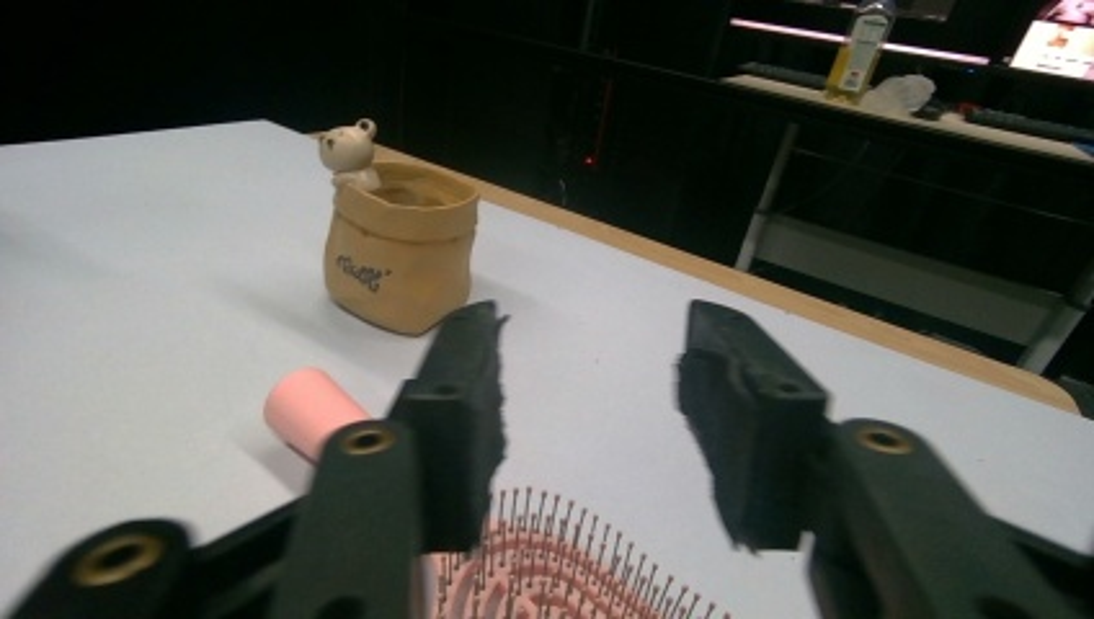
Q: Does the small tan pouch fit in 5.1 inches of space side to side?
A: yes
